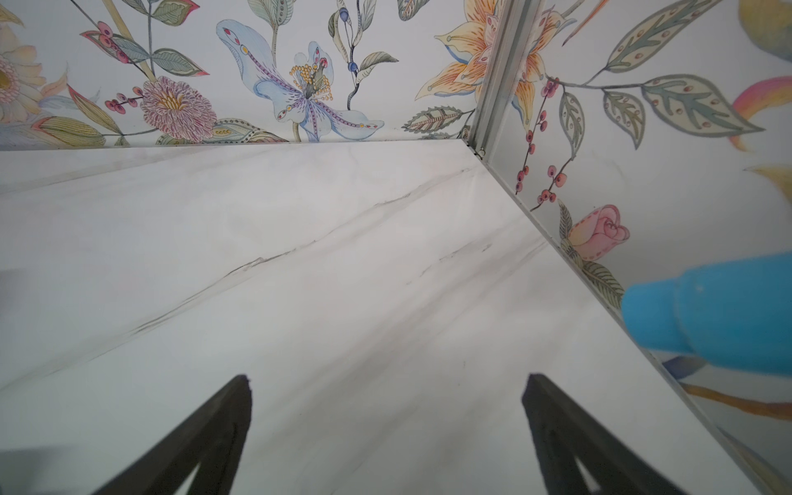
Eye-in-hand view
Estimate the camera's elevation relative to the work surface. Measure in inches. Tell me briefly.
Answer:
The camera is 7.4 in above the work surface.
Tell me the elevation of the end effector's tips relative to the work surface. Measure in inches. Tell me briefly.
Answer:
The fingertips are 3.4 in off the work surface.
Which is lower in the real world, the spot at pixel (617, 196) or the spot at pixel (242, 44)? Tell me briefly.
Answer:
The one that's lower is the spot at pixel (617, 196).
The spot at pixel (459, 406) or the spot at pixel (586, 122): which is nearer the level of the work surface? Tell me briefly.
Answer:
The one that's lower is the spot at pixel (459, 406).
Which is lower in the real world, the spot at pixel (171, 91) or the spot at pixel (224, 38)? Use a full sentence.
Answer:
Of the spot at pixel (171, 91) and the spot at pixel (224, 38), the spot at pixel (171, 91) is lower.
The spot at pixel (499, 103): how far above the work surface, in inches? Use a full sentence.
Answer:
Relative to the work surface, the height of the spot at pixel (499, 103) is 2.0 in.
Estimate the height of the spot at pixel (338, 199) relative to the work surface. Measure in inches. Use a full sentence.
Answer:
Relative to the work surface, the height of the spot at pixel (338, 199) is 0.0 in.
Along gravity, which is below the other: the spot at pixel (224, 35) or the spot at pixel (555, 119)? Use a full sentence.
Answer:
Of the spot at pixel (224, 35) and the spot at pixel (555, 119), the spot at pixel (555, 119) is lower.
